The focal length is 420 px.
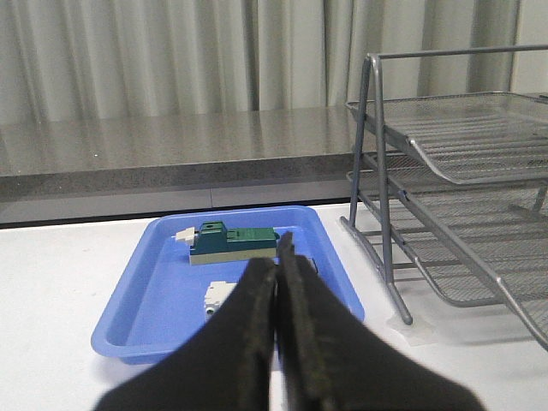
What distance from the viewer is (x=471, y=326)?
0.429 meters

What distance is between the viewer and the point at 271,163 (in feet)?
2.427

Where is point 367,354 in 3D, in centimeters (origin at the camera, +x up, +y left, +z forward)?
(-2.7, -1.5, 6.9)

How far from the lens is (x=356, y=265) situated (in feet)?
1.837

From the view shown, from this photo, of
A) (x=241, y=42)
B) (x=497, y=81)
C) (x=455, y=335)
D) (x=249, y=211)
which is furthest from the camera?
(x=497, y=81)

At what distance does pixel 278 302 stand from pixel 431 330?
0.376 m

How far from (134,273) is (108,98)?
0.954 meters

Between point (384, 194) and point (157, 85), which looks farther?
point (157, 85)

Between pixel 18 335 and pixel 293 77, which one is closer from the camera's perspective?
pixel 18 335

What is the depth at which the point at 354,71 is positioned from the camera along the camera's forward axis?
132.2 centimetres

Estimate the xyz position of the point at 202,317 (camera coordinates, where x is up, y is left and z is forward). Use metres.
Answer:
(-0.144, 0.080, 0.463)

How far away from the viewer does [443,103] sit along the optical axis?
0.685m

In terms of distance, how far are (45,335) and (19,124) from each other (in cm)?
103.7

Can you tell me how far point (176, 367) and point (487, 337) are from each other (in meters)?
0.428

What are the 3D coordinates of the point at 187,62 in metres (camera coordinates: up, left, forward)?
(0.379, 0.265, 1.285)

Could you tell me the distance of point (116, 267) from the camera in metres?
0.589

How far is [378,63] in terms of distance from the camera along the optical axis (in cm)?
47.0

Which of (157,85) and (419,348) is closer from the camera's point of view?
(419,348)

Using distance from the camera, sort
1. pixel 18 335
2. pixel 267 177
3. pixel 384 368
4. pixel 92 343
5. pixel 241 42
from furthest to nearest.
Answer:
pixel 241 42, pixel 267 177, pixel 18 335, pixel 92 343, pixel 384 368

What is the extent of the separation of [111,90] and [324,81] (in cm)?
66.4

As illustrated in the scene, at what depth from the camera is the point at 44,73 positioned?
1244mm

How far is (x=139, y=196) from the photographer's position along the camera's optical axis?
2.452 ft

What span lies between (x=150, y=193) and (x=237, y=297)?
0.686m
